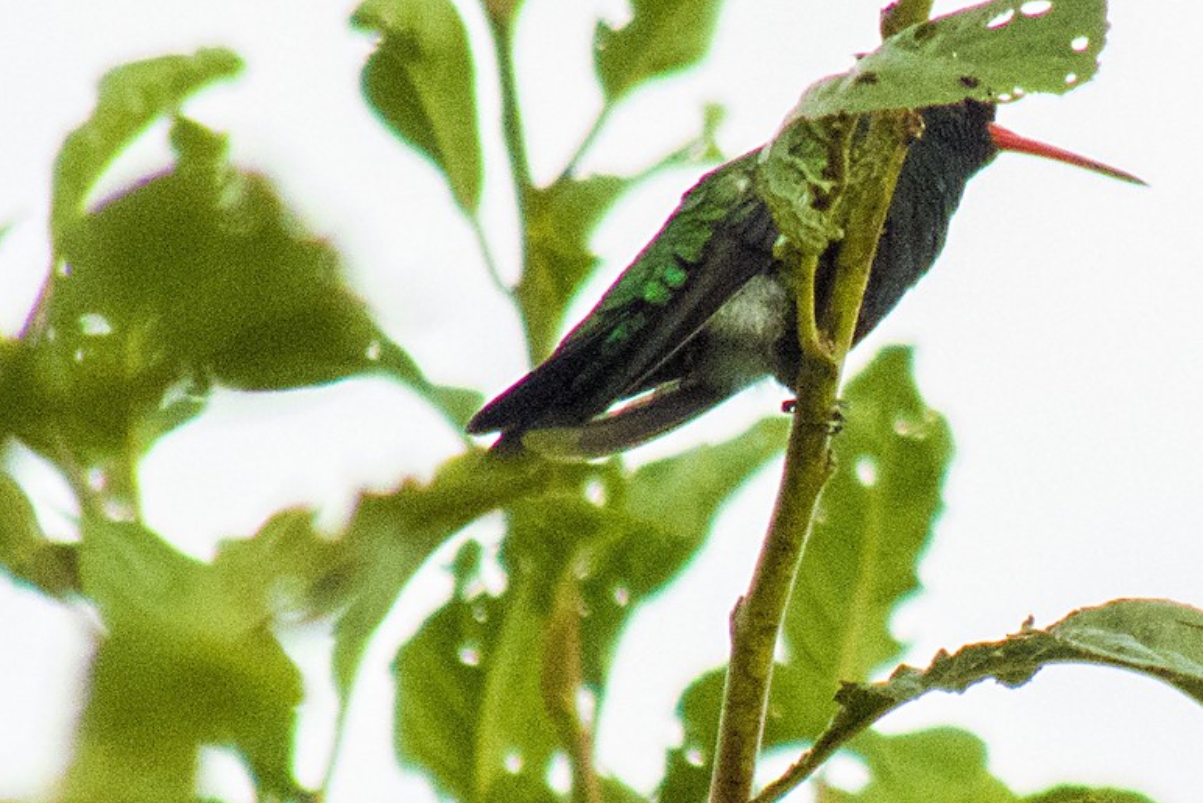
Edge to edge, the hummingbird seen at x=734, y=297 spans 1.0 inches.
